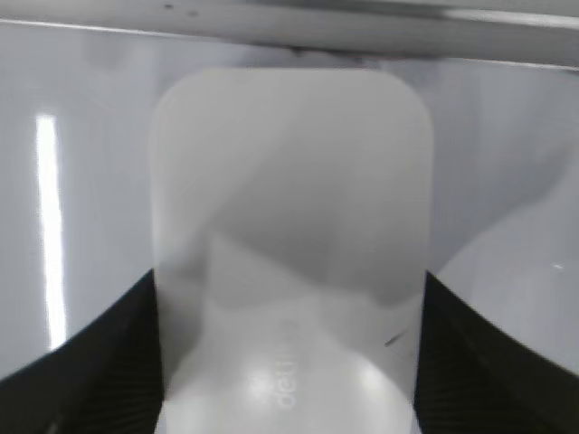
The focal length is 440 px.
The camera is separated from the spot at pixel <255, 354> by 0.103 meters.
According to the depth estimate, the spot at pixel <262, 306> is 0.100 meters from the camera.
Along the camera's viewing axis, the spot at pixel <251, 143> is 0.094 meters out.
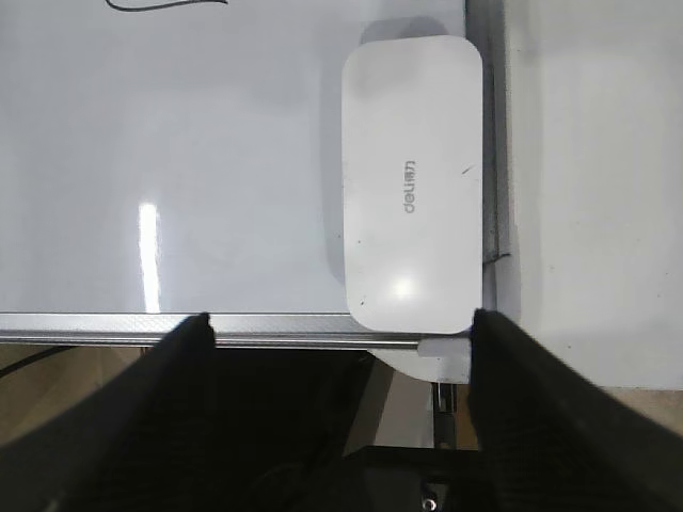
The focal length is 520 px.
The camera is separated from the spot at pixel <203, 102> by 0.279 meters.
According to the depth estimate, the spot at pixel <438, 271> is 0.228 meters from the camera.
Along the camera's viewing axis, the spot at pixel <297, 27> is 0.265 meters out.
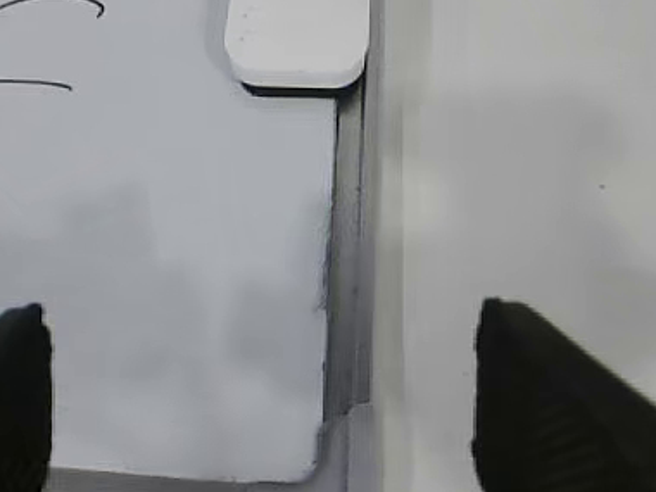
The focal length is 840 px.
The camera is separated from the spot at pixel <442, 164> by 0.364 meters.
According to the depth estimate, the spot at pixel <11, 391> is 0.100 meters from the camera.
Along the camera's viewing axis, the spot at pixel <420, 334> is 0.329 meters out.
